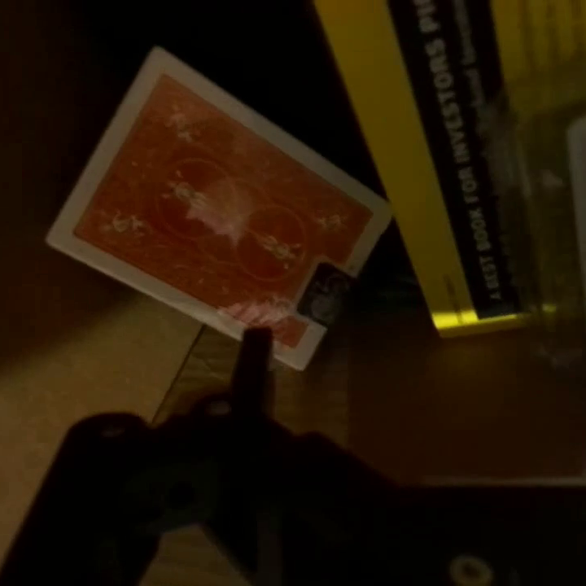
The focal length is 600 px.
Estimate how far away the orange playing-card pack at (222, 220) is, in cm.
18.8
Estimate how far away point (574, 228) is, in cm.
14.6
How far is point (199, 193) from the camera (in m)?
0.183
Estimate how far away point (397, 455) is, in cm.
18.3
